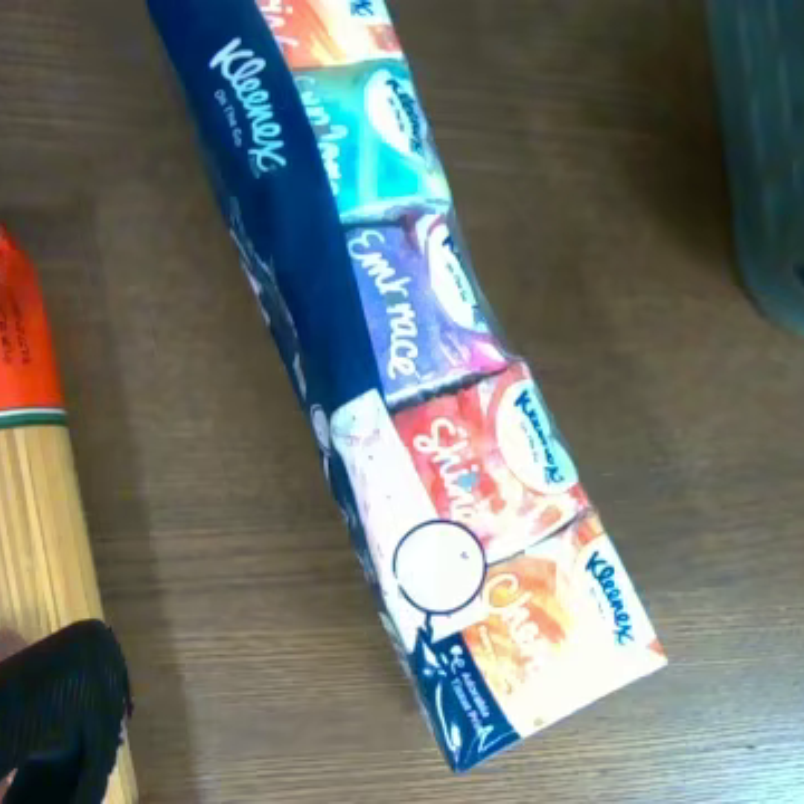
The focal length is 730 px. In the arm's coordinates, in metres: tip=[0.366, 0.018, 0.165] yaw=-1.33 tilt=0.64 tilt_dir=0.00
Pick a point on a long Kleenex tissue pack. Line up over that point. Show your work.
Long Kleenex tissue pack: pixel (514, 615)
Spot straight below the gripper: (433, 587)
Error right in the picture ~ 0.024 m
Error up in the picture ~ -0.008 m
Picture right, in the arm's axes = (cos(yaw), sin(yaw)) = (cos(-1.33), sin(-1.33)) = (0.238, -0.971)
Picture up, in the arm's axes = (-sin(yaw), cos(yaw)) = (0.971, 0.238)
Move = error right * picture right + error up * picture up = 0.024 * (0.238, -0.971) + (-0.008) * (0.971, 0.238) = (-0.002, -0.025) m
Target = tip + move = (0.366, 0.018) + (-0.002, -0.025) = (0.364, -0.007) m
Length of the move = sqrt((-0.002)**2 + (-0.025)**2) = 0.025 m
Lined up to begin with (within 0.02 m)? 0.025 >= 0.02, so no
